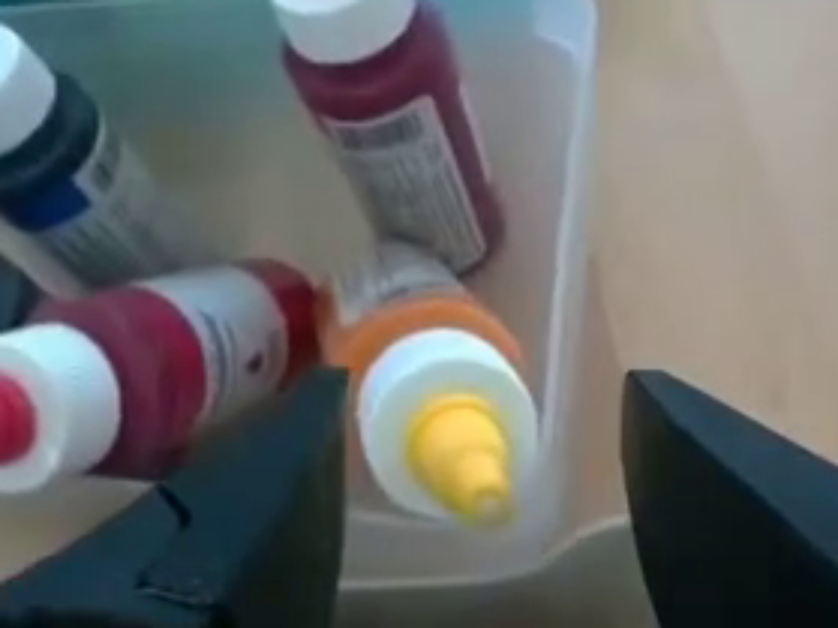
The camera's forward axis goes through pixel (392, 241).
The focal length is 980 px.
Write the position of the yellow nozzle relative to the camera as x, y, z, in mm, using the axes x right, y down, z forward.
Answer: (9, 29, 133)
